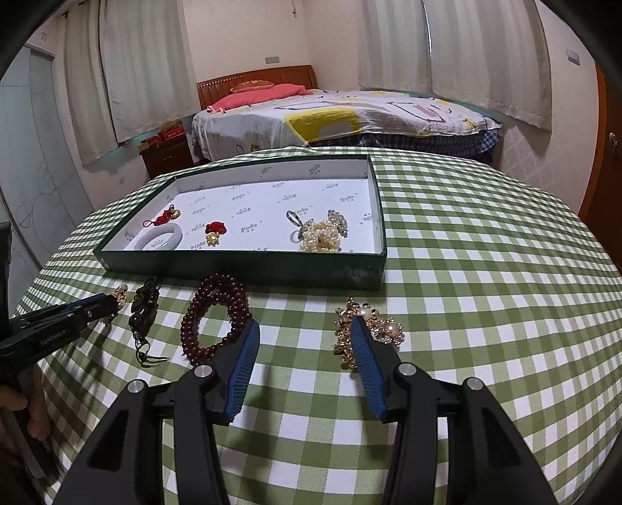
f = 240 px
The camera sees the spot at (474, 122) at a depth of 84.1 centimeters.
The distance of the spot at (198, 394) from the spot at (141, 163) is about 272.3 centimeters.
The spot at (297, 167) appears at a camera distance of 32.5 centimeters.
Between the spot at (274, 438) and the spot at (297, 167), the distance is 32.4 centimeters.
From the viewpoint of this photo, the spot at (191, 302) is 17.1 centimeters away.
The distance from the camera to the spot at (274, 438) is 10.4 centimeters.
